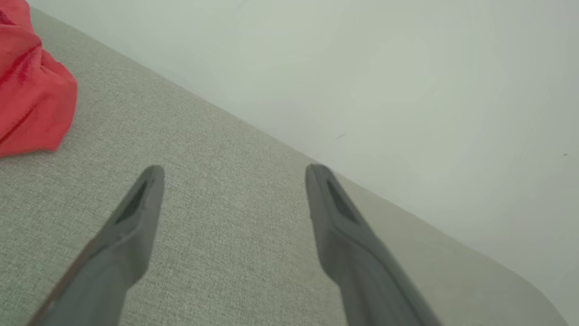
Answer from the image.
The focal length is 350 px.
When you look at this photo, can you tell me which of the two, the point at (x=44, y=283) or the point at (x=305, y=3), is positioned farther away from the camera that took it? point at (x=305, y=3)
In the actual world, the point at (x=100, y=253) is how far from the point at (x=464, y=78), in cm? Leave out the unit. 68.9
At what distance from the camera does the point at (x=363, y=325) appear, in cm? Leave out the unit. 7.3
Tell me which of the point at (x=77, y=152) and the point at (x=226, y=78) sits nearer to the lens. point at (x=77, y=152)
